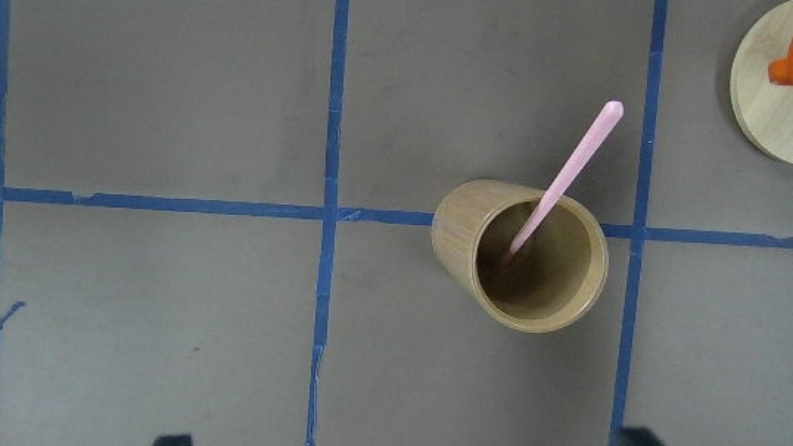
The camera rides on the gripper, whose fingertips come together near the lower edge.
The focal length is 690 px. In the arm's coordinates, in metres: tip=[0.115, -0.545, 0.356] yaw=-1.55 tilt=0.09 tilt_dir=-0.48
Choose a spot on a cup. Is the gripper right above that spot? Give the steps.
Cup: pixel (537, 295)
Going straight down, the gripper lands at: (344, 262)
Offset right in the image ≈ 0.124 m
Offset up in the image ≈ -0.017 m
Image right, in the arm's axes = (cos(yaw), sin(yaw)) = (cos(-1.55), sin(-1.55)) = (0.021, -1.000)
Image up, in the arm's axes = (-sin(yaw), cos(yaw)) = (1.000, 0.021)
Move = offset right × image right + offset up × image up = 0.124 × (0.021, -1.000) + (-0.017) × (1.000, 0.021) = (-0.014, -0.124) m
Goal = tip + move = (0.115, -0.545) + (-0.014, -0.124) = (0.101, -0.669) m
Distance to move = √((-0.014)² + (-0.124)²) = 0.125 m
Lined up (within 0.02 m)? 0.125 ≥ 0.02, so no
